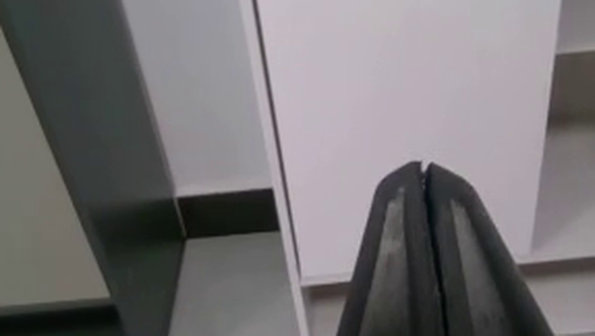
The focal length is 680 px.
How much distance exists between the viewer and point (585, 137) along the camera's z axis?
0.861 m

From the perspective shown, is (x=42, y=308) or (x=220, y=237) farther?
(x=220, y=237)

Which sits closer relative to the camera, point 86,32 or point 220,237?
point 86,32

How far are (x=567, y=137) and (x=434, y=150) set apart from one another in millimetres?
328

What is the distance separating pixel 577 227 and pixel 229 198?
501 millimetres

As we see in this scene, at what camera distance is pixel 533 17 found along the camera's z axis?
0.558 metres

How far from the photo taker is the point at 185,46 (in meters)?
0.889

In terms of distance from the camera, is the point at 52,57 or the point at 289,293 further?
the point at 289,293

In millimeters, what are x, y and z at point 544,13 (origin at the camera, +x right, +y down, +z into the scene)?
(206, -129, 555)

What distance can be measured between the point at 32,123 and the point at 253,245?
45.0 centimetres

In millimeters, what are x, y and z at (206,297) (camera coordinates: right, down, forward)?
(-123, 179, 935)

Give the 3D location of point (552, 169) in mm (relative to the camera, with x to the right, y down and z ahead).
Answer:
(321, 1, 823)

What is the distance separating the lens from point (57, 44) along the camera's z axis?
650 mm

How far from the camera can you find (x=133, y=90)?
0.872m

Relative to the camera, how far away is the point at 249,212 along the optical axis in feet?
3.384

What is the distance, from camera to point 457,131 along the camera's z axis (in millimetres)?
621

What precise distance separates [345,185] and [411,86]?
4.77 inches

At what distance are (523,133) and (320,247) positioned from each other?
0.235 meters

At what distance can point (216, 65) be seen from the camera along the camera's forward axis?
0.904 metres

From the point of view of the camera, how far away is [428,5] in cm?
55.2

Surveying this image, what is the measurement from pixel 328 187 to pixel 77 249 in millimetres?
261
